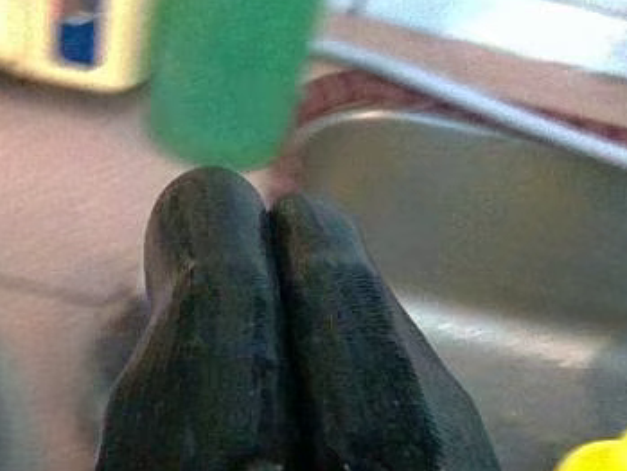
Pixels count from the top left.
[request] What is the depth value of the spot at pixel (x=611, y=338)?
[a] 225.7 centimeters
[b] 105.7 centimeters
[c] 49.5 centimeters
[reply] [c]
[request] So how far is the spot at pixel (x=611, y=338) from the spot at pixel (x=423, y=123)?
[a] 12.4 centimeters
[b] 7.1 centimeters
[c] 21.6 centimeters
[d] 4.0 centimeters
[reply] [c]
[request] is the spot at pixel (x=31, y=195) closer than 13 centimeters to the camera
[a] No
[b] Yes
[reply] [a]
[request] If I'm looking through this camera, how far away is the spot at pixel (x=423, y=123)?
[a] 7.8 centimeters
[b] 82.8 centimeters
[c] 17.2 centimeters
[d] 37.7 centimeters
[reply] [d]
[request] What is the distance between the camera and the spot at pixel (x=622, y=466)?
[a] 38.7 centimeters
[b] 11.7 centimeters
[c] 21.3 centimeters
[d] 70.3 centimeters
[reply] [a]
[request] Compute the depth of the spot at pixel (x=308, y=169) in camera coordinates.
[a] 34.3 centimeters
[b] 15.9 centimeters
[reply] [a]
